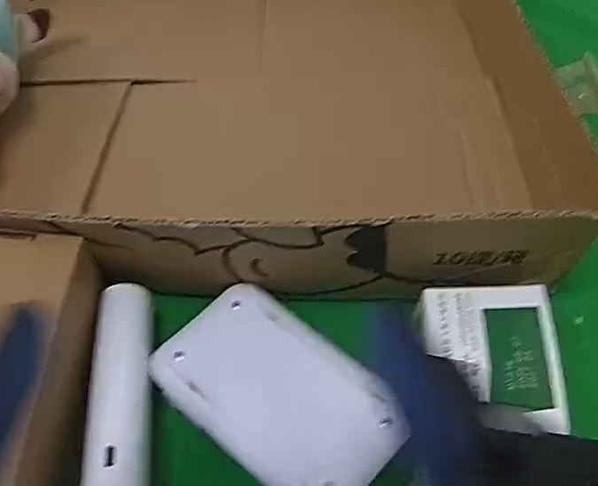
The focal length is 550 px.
> At what distance from the camera does the spot at pixel [354, 351] appear?
24.1cm, roughly.
> Between the spot at pixel [506, 168] and the spot at pixel [354, 351], what's the distance?
Roughly 14.4cm in a straight line.
> Compute the depth of the spot at pixel [459, 273] in camera coordinates.
The depth is 24.0cm.
> Identify the one closer to the camera: the spot at pixel [300, 310] or the spot at pixel [255, 424].
The spot at pixel [255, 424] is in front.
> Check which of the spot at pixel [560, 278] and the spot at pixel [188, 352] is farther from the camera.
The spot at pixel [560, 278] is more distant.
> What's the depth of the spot at pixel [506, 168] in this frame?
It's roughly 30.2cm from the lens.
> Using depth, how far is the spot at pixel [459, 273] from the spot at pixel [188, 352]?
I'd say 12.1cm.
> How distant is the spot at pixel [300, 310] from the spot at pixel [560, 278]?
They're about 12.8cm apart.
